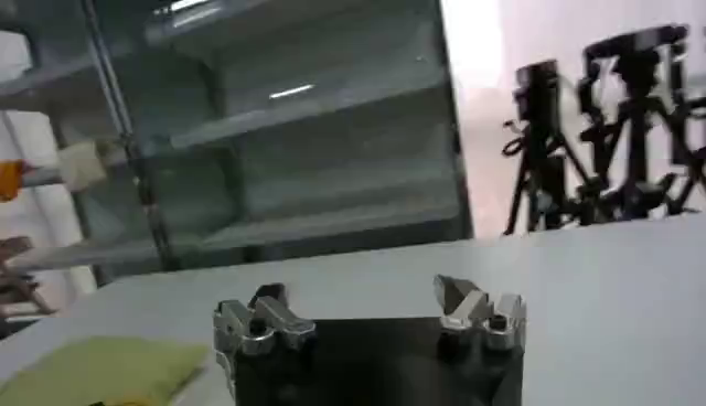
What's the z-distance of the surface at [619, 134] from the camera?
1: 1.91 m
2: 1.03 m
2
What's the z-distance of the surface at [591, 126] from the camera?
1: 2.02 m
2: 8.37 m
3: 0.99 m
4: 4.11 m
3
What's the z-distance of the surface at [342, 98] from the camera?
1: 0.52 m
2: 1.02 m
3: 0.26 m
2
What's the z-distance of the surface at [677, 127] from the camera?
1: 1.03 m
2: 1.53 m
3: 2.29 m
4: 0.69 m
1
What's the z-distance of the surface at [634, 291] from the camera?
1: 0.19 m
2: 0.36 m
2
What's the z-distance of the surface at [381, 316] from the camera?
1: 0.78 m
2: 0.42 m
2
